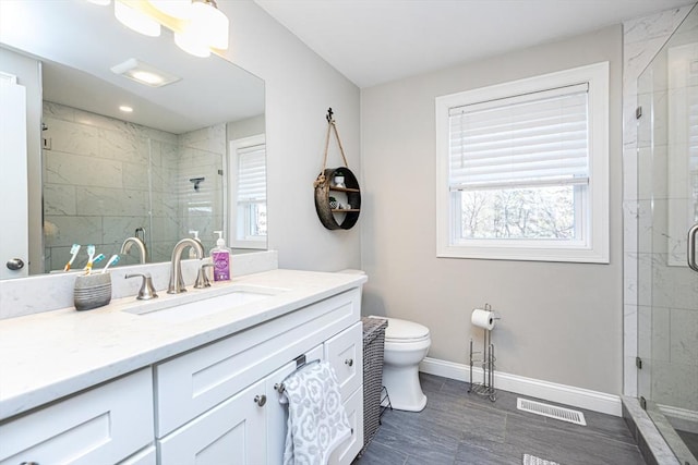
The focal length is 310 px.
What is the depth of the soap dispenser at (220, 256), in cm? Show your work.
Opposite edges: (218, 231), (224, 281)
Real span ~ 22.2 cm
Span in the image = sqrt((224 - 218)**2 + (281 - 231)**2) = 50 px
Distance from the camera = focal length * real span / span in the image = 310 * 22.2 / 50 = 137.6 cm
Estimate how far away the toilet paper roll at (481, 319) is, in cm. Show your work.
Opposite edges: (470, 316), (495, 322)
Real span ~ 16.9 cm
Span in the image = sqrt((495 - 470)**2 + (322 - 316)**2) = 26 px
Distance from the camera = focal length * real span / span in the image = 310 * 16.9 / 26 = 201.5 cm
